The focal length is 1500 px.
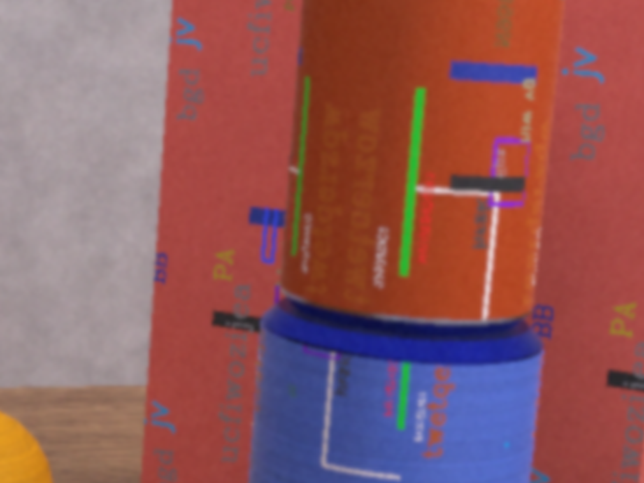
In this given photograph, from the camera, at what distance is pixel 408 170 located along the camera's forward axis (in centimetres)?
36.1

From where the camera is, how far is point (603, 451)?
1.745 feet

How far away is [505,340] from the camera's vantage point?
1.231ft

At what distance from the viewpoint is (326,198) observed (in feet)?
1.216

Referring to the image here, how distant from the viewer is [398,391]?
14.27 inches

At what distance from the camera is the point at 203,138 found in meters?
0.567

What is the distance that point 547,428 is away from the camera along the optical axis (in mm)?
537

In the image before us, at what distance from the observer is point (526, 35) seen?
364 mm

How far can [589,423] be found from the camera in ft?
1.747
